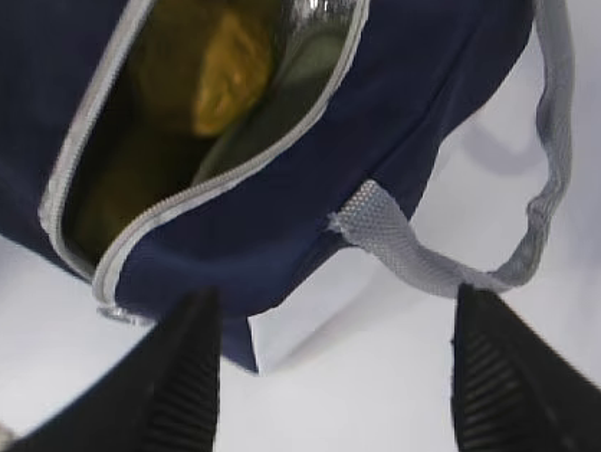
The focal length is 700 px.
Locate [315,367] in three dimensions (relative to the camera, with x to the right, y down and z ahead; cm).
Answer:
(0.9, 8.0, 40.4)

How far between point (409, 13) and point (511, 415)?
171 mm

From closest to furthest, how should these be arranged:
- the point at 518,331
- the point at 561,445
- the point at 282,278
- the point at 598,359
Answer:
the point at 561,445 → the point at 518,331 → the point at 282,278 → the point at 598,359

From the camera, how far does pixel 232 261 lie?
225 millimetres

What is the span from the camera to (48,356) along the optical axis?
1.372 ft

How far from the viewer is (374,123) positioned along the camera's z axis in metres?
0.227

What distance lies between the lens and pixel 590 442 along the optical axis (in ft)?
0.246

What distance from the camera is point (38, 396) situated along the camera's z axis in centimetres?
41.3

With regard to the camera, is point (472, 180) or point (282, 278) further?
point (472, 180)

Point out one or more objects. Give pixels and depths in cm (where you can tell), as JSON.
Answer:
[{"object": "lunch bag", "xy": [437, 29], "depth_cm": 23.1}, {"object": "lumpy yellow-orange pear", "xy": [216, 49]}]

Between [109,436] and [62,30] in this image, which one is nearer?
[109,436]

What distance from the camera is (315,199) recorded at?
0.735 ft

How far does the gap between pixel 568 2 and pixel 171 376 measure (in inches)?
17.01

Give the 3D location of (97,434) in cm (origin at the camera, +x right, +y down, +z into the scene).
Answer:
(-2.2, 2.2, 7.9)

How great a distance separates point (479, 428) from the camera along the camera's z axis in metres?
0.105

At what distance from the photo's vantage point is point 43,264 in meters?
0.432

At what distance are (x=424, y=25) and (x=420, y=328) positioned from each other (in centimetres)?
21.5

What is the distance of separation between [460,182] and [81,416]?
36.4 centimetres
